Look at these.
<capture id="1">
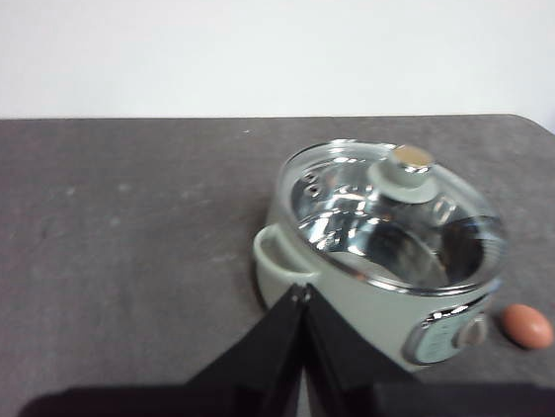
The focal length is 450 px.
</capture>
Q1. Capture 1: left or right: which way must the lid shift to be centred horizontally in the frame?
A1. left

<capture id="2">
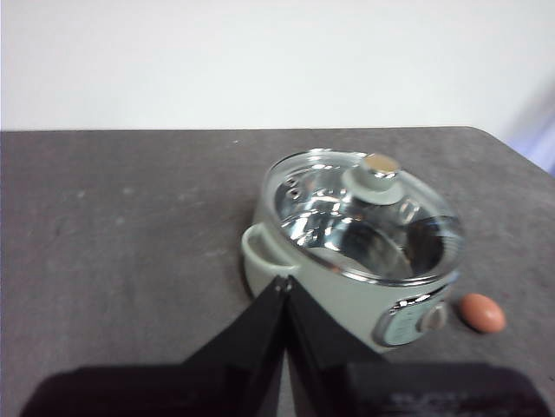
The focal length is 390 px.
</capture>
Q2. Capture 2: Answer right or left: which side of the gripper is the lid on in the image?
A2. right

